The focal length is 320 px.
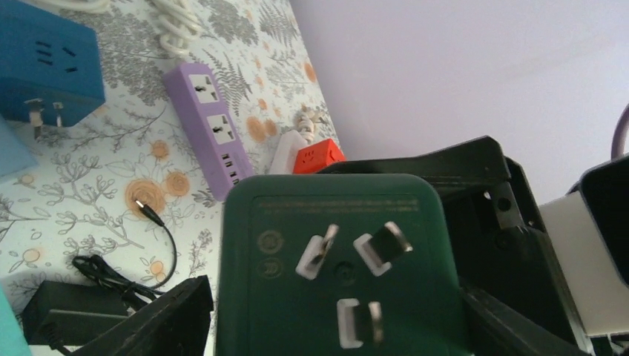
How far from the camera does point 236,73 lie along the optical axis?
479mm

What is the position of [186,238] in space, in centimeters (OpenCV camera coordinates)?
(-13.2, 6.3, 32.7)

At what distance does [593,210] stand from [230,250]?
0.402 ft

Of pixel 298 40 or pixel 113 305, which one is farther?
pixel 298 40

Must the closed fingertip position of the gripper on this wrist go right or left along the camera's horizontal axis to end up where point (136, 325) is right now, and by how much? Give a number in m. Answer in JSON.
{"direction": "left", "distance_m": 0.037}

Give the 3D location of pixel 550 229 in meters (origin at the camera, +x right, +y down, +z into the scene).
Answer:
(0.099, 0.022, 0.135)

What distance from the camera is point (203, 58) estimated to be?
42.6 cm

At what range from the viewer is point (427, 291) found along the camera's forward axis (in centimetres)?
7.5

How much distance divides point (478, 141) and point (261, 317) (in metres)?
0.107

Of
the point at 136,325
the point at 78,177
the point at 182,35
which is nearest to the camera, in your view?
the point at 136,325

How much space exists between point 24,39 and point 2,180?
96mm

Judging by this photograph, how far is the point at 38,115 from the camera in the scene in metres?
0.212

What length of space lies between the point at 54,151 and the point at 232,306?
26.0cm

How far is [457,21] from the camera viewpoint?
649mm

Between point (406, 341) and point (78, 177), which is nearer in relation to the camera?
point (406, 341)

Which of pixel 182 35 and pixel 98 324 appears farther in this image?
pixel 182 35

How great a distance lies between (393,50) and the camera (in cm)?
71.2

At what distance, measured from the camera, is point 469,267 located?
0.446 ft

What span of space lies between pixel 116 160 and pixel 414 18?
641 mm

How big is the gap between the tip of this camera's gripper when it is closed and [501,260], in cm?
7.9

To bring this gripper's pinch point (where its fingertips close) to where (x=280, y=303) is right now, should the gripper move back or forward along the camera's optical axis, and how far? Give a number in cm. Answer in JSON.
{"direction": "back", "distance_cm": 2.3}

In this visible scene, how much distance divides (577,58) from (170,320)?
0.765m

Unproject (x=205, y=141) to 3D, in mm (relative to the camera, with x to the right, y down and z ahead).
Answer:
(-122, -40, 357)

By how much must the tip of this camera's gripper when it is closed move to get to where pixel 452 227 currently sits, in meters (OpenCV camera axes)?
(0.061, -0.011, 0.051)

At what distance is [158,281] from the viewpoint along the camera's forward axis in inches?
11.44

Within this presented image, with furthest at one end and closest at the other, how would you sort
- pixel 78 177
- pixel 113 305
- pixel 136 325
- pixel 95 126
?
pixel 95 126
pixel 78 177
pixel 113 305
pixel 136 325

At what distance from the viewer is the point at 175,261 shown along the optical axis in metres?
0.309
